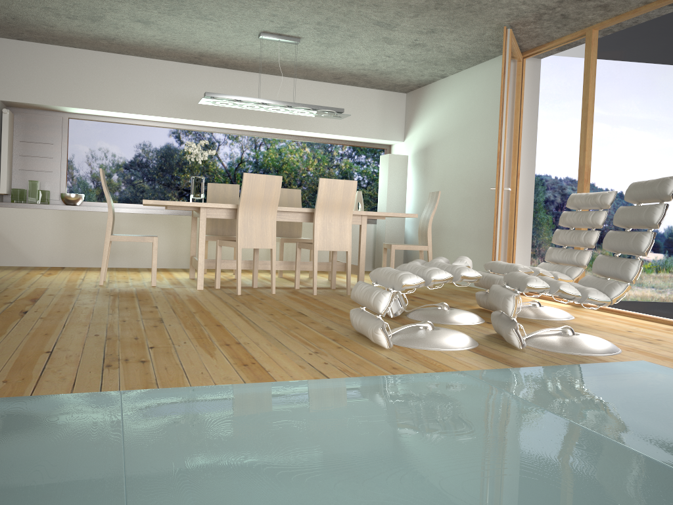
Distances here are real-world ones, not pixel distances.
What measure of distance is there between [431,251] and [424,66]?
2145 mm

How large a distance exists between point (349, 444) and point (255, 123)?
19.7 ft

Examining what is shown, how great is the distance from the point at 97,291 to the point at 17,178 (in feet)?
9.42

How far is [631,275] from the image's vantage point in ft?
10.0

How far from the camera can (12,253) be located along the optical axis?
635cm

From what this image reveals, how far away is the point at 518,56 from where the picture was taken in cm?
574

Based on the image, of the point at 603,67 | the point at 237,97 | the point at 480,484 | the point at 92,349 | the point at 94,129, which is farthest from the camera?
the point at 94,129

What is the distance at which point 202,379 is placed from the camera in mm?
2292

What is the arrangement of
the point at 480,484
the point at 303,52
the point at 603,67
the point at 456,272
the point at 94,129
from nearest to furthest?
1. the point at 480,484
2. the point at 456,272
3. the point at 603,67
4. the point at 303,52
5. the point at 94,129

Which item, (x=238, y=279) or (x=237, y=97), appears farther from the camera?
(x=237, y=97)

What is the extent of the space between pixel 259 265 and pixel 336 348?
2857mm

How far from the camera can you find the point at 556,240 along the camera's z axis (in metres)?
4.73

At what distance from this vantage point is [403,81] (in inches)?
290

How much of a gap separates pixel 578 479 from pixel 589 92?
4314mm

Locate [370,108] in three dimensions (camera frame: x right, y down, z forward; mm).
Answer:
(454, -1692, 7814)

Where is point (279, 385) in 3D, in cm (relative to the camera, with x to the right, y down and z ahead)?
(-22, 58, 226)

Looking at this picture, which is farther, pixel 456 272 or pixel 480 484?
pixel 456 272

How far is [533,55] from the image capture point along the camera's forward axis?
5.85 meters

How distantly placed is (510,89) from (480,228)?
1.56 meters

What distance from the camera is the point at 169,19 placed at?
540 centimetres

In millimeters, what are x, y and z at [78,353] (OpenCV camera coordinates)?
(-1162, 533, 2623)

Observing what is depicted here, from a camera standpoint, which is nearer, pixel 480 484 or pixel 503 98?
pixel 480 484

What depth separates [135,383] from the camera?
2199mm
